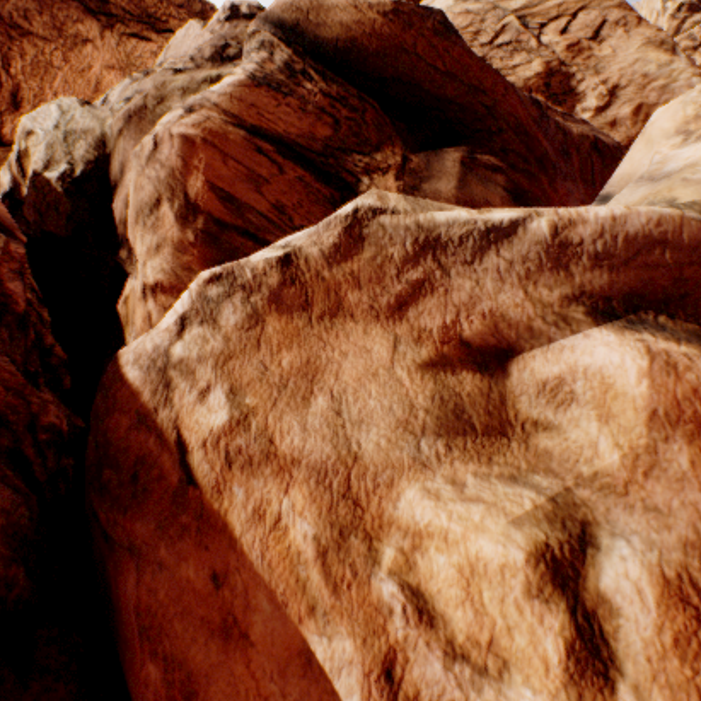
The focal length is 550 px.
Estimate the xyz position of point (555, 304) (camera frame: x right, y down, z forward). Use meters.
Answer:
(1.70, -0.40, 4.57)

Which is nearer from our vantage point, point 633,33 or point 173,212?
point 173,212

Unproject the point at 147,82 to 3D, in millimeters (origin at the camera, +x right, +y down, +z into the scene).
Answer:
(-4901, -6469, 12368)

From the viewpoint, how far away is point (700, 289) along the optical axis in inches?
161

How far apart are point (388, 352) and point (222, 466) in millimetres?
1849

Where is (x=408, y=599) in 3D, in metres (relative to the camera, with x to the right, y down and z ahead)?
(0.43, 1.87, 4.43)

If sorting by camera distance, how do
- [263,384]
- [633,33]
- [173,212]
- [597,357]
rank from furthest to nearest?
[633,33], [173,212], [263,384], [597,357]

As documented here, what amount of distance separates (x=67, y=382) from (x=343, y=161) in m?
6.36

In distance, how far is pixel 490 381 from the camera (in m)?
4.93

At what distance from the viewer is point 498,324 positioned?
484 centimetres

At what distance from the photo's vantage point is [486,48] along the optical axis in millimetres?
34351

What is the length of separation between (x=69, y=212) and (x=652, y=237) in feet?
39.3

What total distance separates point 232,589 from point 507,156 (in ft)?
30.0

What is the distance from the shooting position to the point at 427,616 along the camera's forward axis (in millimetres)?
4334

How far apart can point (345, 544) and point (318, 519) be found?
11.8 inches

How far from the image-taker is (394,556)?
15.0 ft

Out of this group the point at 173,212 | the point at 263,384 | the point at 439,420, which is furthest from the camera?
the point at 173,212

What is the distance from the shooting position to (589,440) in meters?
4.21

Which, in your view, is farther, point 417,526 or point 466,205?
point 466,205

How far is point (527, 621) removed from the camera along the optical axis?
4097 millimetres

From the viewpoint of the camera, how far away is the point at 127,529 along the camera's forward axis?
5.19 metres

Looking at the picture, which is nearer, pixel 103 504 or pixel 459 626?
pixel 459 626

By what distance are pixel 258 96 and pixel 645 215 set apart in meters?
7.81
